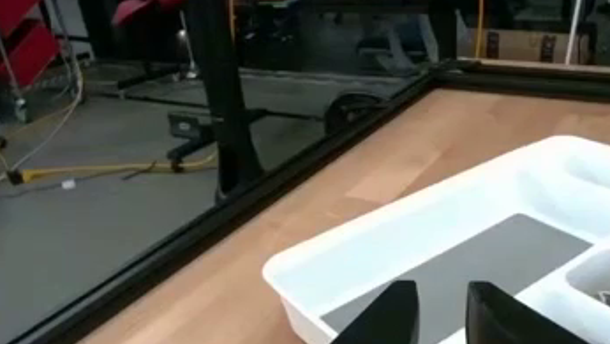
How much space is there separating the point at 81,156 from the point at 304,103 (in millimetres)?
1324

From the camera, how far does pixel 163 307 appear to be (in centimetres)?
41.5

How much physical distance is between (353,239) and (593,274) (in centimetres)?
15.7

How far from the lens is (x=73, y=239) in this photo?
2.489 meters

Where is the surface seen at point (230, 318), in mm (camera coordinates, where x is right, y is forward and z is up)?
(-50, 393, -100)

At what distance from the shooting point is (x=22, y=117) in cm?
401.7

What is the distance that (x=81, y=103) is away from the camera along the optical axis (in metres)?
4.362

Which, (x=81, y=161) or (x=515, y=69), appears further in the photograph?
(x=81, y=161)

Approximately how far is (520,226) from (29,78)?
4185 millimetres

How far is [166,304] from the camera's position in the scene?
0.419m

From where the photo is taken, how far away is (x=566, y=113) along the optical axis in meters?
0.662

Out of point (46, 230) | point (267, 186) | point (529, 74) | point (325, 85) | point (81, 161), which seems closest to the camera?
point (267, 186)

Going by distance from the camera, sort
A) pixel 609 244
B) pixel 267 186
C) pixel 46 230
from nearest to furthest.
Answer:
1. pixel 609 244
2. pixel 267 186
3. pixel 46 230

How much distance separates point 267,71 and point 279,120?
0.899m

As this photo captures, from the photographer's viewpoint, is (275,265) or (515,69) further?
(515,69)

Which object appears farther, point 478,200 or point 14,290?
point 14,290

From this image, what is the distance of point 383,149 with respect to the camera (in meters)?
0.633

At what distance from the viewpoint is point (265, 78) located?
4.283 meters

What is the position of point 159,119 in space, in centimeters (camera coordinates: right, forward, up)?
(-91.3, 382.0, 33.0)

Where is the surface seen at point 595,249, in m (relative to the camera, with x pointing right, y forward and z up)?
(0.178, 0.329, -0.047)

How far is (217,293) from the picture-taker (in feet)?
1.383

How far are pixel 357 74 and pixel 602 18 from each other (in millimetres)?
2758

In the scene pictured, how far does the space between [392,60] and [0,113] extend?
2624mm
